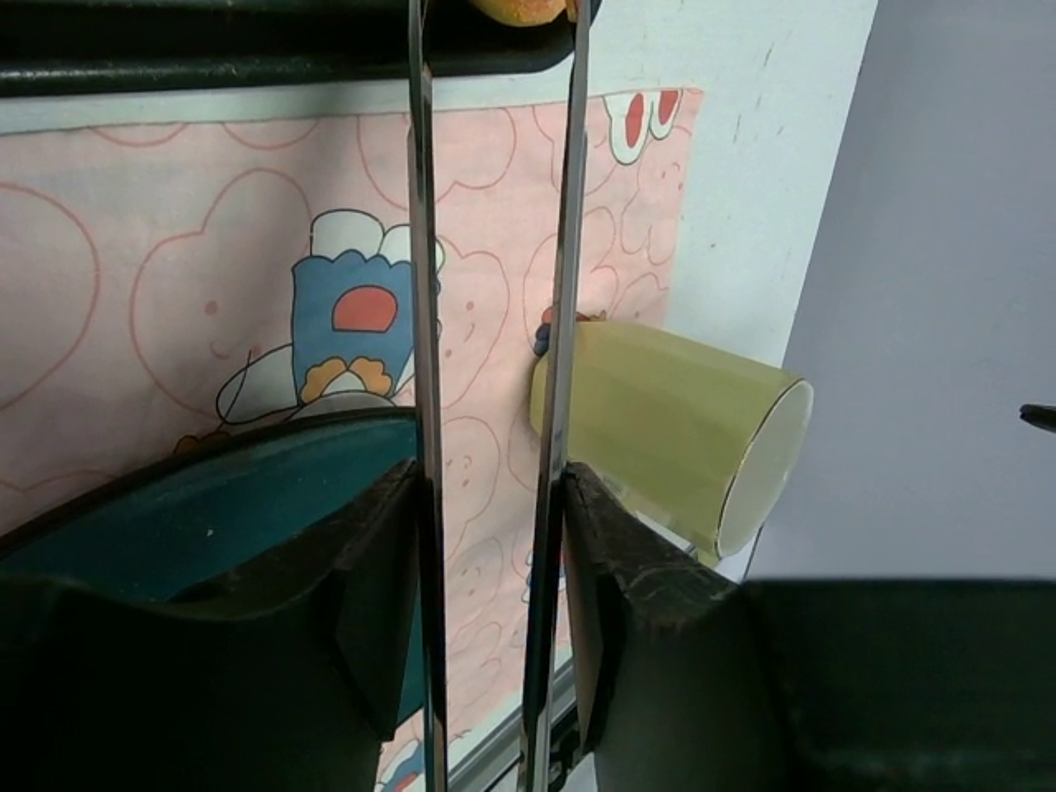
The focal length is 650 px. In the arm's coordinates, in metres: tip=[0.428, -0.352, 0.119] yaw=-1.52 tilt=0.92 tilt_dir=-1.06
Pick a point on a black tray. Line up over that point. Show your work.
Black tray: at (63, 48)
Going straight down, the gripper lands at: (269, 358)
Error right in the image ≈ -0.037 m
Error up in the image ≈ 0.087 m
Image right, in the arm's axes = (cos(yaw), sin(yaw)) = (cos(-1.52), sin(-1.52)) = (0.051, -0.999)
Image up, in the arm's axes = (-sin(yaw), cos(yaw)) = (0.999, 0.051)
Move = error right · image right + error up · image up = -0.037 · (0.051, -0.999) + 0.087 · (0.999, 0.051) = (0.085, 0.041) m
New position = tip + move = (0.428, -0.352) + (0.085, 0.041) = (0.513, -0.311) m
Length of the move = √(0.085² + 0.041²) = 0.094 m
Already lined up (within 0.02 m)? 0.094 ≥ 0.02, so no
